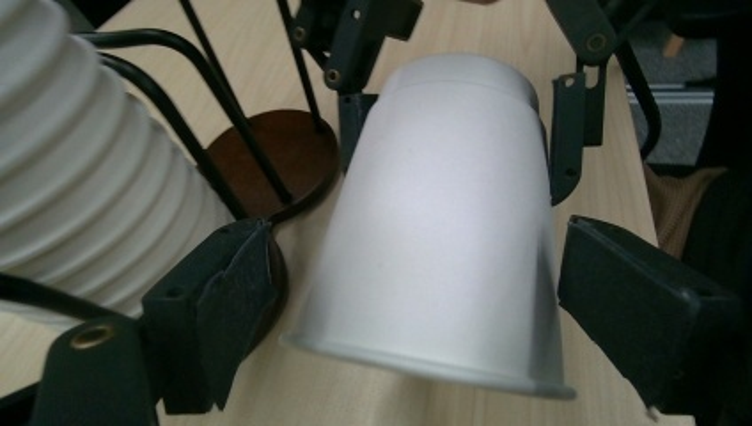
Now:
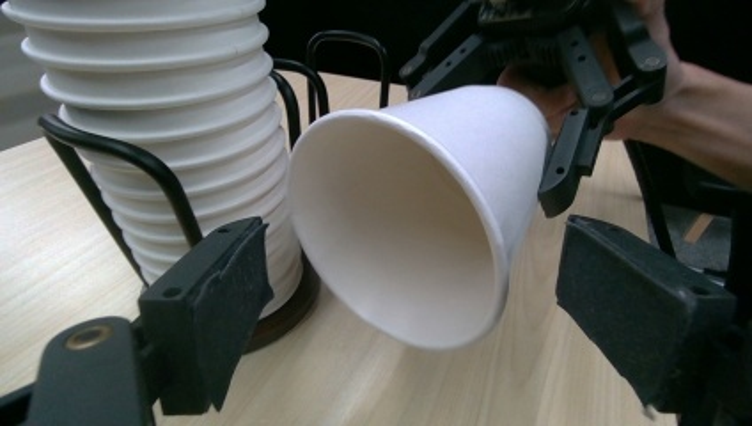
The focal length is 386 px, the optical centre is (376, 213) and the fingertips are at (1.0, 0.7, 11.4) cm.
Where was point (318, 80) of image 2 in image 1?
[196, 51]
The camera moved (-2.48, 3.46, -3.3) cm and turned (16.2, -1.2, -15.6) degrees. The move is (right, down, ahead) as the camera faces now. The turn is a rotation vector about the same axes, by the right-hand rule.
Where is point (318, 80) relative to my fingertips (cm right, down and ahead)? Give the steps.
In image 1: (196, 51)
Lens distortion: small
Corrected for the turn = (196, 51) rotated by (-16.2, 1.2, 15.6) degrees = (252, 132)
Disparity in x = 252 - 318 = -66 px
Pixels from centre = 252 - 376 = -124 px
Depth = (focal length * move right - pixels from centre * move ahead) / disparity = (386 * (-2.48) - (-124) * (-3.3)) / (-66) = (-957.28 - 409.2) / (-66) = -1366.48 / (-66) = 20.7 cm
Right of the camera = (x - centre x) * depth / focal length = (318 - 376) * 20.7 / 386 = -3.1 cm
Down from the camera = (y - centre y) * depth / focal length = (80 - 213) * 20.7 / 386 = -7.1 cm
Offset = (right, down, depth) - fingertips = (-3.1, -7.1, 20.7) - (1.0, 0.7, 11.4) = (-4.1, -7.8, 9.3) cm
Is that point where the fingertips would close? no
